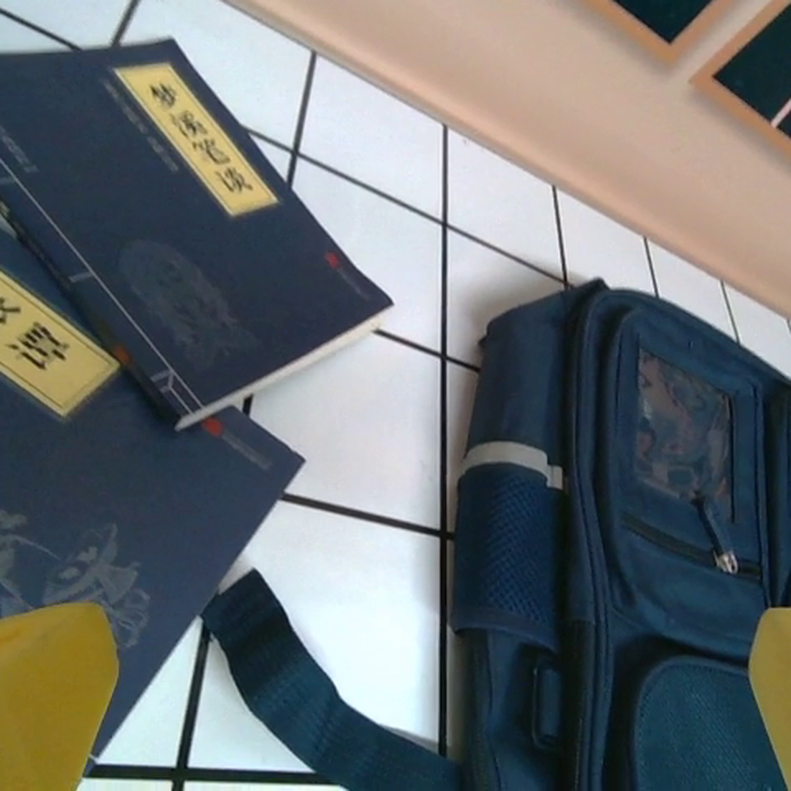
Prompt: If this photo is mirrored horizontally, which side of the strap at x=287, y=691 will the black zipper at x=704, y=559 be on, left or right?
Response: left

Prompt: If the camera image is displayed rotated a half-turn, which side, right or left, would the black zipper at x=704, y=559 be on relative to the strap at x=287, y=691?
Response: left

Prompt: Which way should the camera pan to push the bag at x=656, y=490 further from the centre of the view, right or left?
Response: left

